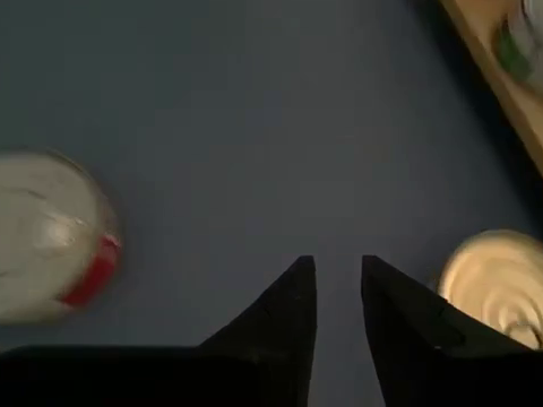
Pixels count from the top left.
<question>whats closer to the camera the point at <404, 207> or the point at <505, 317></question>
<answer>point at <505, 317></answer>
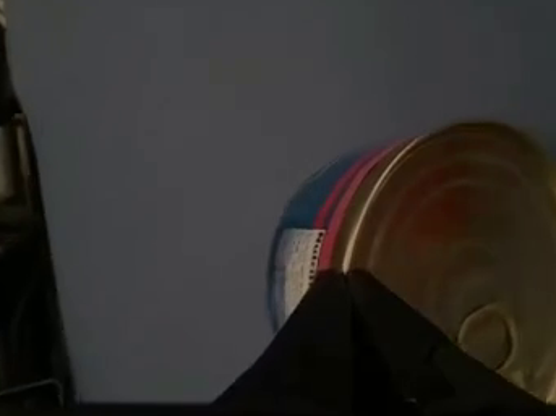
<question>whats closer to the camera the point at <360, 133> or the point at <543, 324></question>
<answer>point at <543, 324></answer>
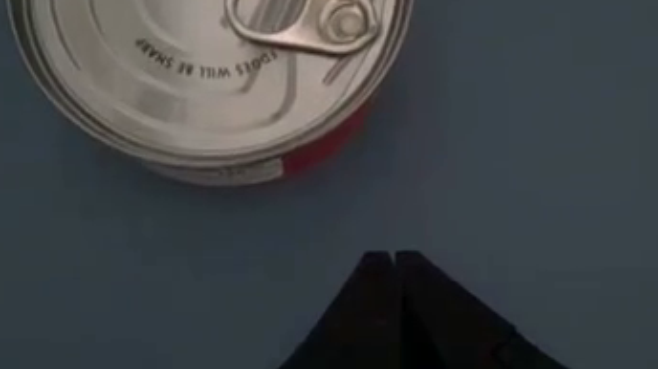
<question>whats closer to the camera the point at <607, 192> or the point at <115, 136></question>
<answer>point at <115, 136></answer>
